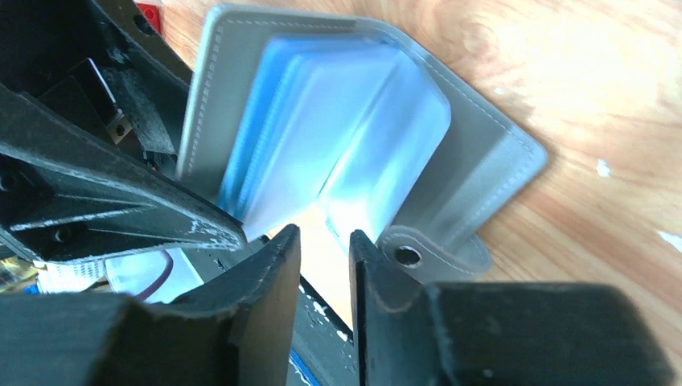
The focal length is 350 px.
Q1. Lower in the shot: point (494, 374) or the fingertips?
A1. point (494, 374)

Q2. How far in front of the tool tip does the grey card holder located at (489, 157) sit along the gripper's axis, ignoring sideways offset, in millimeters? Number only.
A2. 8

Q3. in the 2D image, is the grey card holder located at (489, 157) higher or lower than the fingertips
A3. higher

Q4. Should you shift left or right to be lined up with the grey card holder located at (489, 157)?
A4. right

